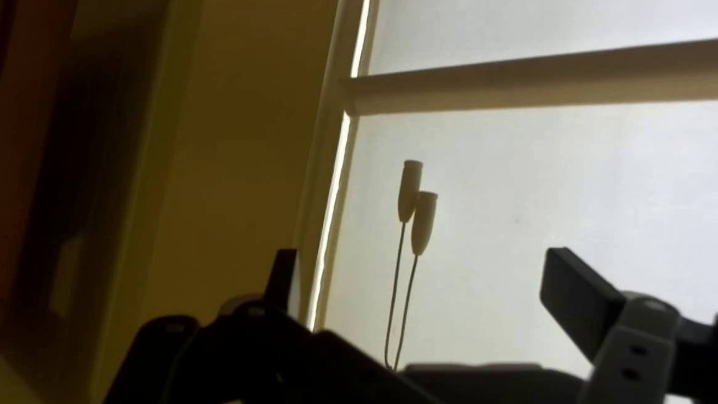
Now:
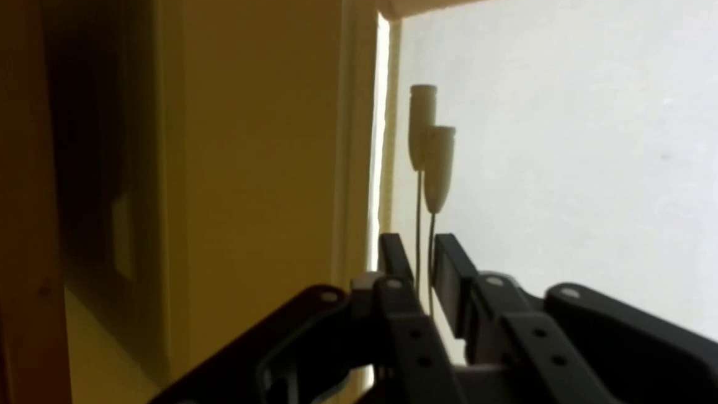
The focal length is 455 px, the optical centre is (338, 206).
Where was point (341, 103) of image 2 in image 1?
[307, 169]
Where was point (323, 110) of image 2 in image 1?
[292, 173]
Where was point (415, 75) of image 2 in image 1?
[364, 158]
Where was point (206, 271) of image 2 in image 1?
[157, 306]
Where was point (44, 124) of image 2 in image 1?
[35, 154]
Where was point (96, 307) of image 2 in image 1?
[13, 349]
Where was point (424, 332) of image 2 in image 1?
on the gripper
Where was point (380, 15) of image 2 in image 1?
[345, 112]
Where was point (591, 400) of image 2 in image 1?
on the gripper
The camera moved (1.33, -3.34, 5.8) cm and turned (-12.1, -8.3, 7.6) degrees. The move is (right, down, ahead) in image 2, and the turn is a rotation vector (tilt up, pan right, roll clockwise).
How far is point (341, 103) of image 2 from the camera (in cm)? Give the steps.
Match in image 1: (307, 169)
Lens distortion: small
With the camera's turn undone = (307, 169) rotated by (12.1, 8.3, -7.6) degrees = (362, 69)
Shift in y = 69 - 103 = -34 px
Pixels from centre = 69 - 206 = -137 px
Depth = (focal length · move down - pixels from centre · move ahead) / shift = (455 · (-3.34) - (-137) · 5.8) / (-34) = (-1519.7 - (-794.6)) / (-34) = -725.1 / (-34) = 21.3 cm
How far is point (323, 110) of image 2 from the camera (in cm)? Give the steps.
Match in image 1: (292, 173)
Lens distortion: small
With the camera's turn undone = (292, 173) rotated by (12.1, 8.3, -7.6) degrees = (347, 76)
Shift in y = 76 - 110 = -34 px
Pixels from centre = 76 - 206 = -130 px
Depth = (focal length · move down - pixels from centre · move ahead) / shift = (455 · (-3.34) - (-130) · 5.8) / (-34) = (-1519.7 - (-754)) / (-34) = -765.7 / (-34) = 22.5 cm
